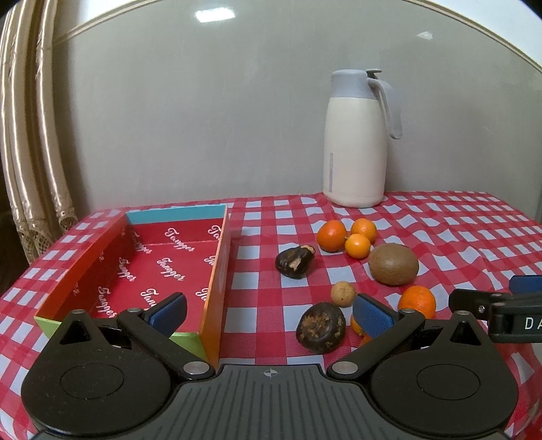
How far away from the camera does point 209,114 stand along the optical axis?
514 millimetres

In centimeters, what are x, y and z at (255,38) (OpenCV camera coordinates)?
(-3.2, -43.2, 43.6)

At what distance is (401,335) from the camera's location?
0.243ft

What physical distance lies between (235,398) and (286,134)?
556 mm

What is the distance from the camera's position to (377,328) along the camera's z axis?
10.7cm

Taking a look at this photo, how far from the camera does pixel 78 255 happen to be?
1.145 ft

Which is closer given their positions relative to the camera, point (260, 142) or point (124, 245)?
point (124, 245)

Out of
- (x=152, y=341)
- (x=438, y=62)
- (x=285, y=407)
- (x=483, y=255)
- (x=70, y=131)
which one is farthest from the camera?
(x=70, y=131)

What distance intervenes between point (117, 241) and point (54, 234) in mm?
411

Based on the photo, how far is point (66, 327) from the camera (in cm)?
6.6

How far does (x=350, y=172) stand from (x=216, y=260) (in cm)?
32.2

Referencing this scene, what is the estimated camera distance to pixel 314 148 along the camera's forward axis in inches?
21.76

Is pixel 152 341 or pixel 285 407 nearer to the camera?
pixel 285 407

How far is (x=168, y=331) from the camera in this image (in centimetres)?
10.9

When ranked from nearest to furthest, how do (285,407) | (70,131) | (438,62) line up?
(285,407)
(438,62)
(70,131)

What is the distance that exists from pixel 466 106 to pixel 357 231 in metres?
0.577

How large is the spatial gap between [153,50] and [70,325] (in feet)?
2.046

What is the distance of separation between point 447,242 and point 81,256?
50.7cm

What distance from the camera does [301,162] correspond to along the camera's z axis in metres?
0.567

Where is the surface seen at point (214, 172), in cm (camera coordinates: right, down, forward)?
(-13.2, -14.3, 57.3)

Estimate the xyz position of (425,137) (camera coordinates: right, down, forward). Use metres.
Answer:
(0.399, -0.249, 0.530)

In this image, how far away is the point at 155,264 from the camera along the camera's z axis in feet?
1.054
